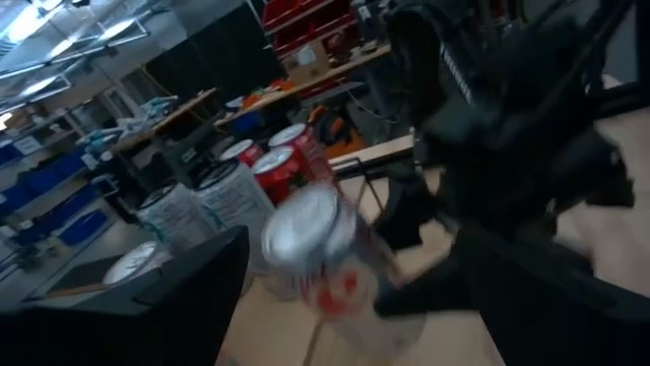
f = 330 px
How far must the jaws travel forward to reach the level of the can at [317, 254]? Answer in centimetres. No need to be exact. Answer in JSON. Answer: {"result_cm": 6}
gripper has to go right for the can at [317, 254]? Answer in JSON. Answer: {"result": false}
